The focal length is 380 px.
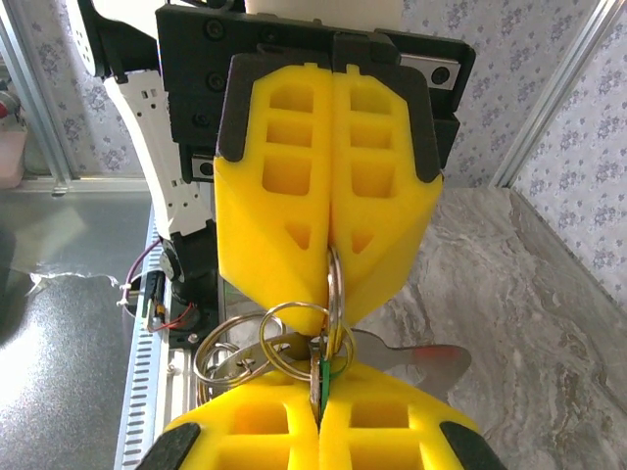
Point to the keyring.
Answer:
(334, 279)

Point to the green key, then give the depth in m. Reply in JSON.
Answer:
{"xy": [324, 375], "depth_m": 0.076}

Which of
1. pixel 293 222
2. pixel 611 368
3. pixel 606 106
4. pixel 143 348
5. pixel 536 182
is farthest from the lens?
pixel 536 182

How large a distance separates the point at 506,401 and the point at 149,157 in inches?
23.06

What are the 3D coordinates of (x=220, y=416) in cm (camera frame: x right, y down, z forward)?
(-1.6, 3.2, 6.7)

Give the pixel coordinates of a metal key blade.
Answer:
(431, 360)

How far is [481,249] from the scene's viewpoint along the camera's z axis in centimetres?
77.8

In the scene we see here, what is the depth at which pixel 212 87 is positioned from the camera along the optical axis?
0.12 m

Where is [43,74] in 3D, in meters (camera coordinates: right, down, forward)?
(-0.450, -0.267, 0.628)

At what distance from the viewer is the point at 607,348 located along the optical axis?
25.43 inches

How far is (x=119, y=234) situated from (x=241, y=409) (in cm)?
68.3

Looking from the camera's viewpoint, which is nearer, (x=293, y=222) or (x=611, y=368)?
(x=293, y=222)

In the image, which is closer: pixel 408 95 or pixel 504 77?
pixel 408 95

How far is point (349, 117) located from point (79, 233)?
0.70 meters

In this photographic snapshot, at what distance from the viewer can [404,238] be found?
0.08 metres

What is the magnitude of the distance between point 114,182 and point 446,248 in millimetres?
671

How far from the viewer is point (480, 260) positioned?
0.75m

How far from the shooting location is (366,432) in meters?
0.06

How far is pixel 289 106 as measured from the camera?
9.7 cm

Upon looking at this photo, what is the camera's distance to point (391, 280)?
8.8 cm
